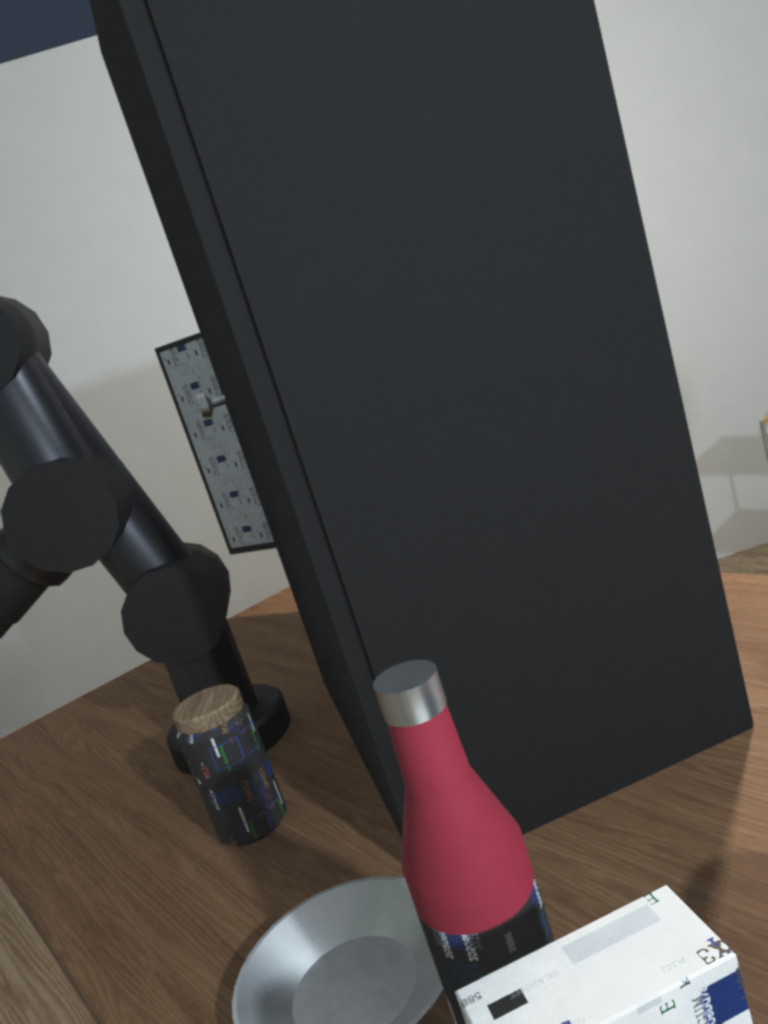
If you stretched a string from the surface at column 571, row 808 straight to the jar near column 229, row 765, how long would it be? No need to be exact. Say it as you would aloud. Two hundred seventy-six millimetres.
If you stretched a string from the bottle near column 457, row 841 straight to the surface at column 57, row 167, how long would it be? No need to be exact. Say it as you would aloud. Two thousand nine hundred eighty-four millimetres.
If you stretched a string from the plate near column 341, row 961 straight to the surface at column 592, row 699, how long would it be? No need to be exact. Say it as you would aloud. Two hundred forty-eight millimetres.
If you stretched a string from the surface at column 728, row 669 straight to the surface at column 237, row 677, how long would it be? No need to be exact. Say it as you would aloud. Four hundred eighty-three millimetres.
